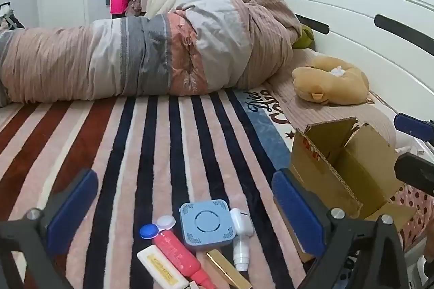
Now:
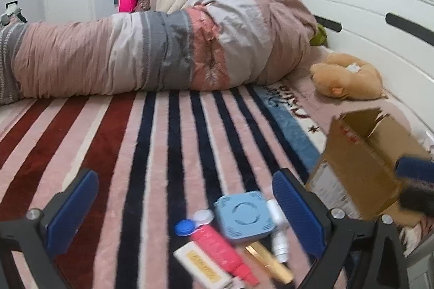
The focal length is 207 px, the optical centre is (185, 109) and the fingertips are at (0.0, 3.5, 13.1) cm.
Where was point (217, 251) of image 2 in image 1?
[176, 256]
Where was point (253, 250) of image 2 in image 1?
[212, 257]
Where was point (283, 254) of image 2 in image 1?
[243, 263]
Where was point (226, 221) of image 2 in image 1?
[186, 227]
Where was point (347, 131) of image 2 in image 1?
[310, 145]
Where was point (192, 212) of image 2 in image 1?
[156, 217]
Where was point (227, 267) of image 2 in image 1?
[184, 272]
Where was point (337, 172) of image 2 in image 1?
[303, 185]
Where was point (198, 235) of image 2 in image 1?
[159, 240]
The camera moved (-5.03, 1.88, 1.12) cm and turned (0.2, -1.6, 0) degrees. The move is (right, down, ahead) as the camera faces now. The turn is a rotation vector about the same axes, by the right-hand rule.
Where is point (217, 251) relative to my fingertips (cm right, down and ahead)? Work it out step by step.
Same point in image 1: (176, 256)
Lens distortion: too large to triangulate
Depth by eye: about 22.8 cm
Right of the camera: about 4.3 cm
Down from the camera: about 19.2 cm
Offset = (right, down, depth) - fingertips = (4.3, 19.2, 22.8) - (0.0, 3.5, 13.1) = (4.3, 15.7, 9.7) cm
If I closed now, would that point be between the fingertips? no
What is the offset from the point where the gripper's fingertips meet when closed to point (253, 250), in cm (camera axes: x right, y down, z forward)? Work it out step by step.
Same point in image 1: (212, 257)
Lens distortion: too large to triangulate
Depth by eye: about 23.7 cm
Right of the camera: about 9.8 cm
Down from the camera: about 20.4 cm
Offset = (right, down, depth) - fingertips = (9.8, 20.4, 23.7) - (0.0, 3.5, 13.1) = (9.8, 16.9, 10.6) cm
If I closed now, would that point be between the fingertips? no
